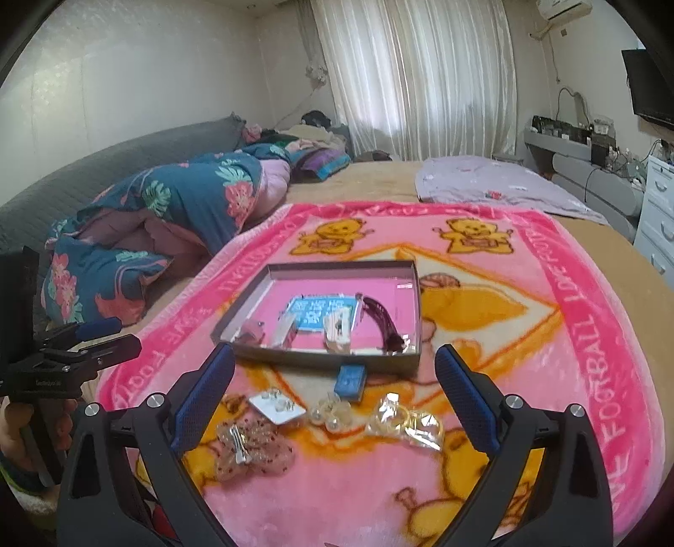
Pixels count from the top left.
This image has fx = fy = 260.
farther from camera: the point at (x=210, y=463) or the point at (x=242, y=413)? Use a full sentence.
Ranking the point at (x=210, y=463) and the point at (x=242, y=413) by depth, the farther comes out as the point at (x=242, y=413).

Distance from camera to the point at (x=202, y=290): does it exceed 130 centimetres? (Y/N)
N

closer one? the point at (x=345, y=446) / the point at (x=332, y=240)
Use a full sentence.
Of the point at (x=345, y=446) and the point at (x=332, y=240), the lower depth value goes to the point at (x=345, y=446).

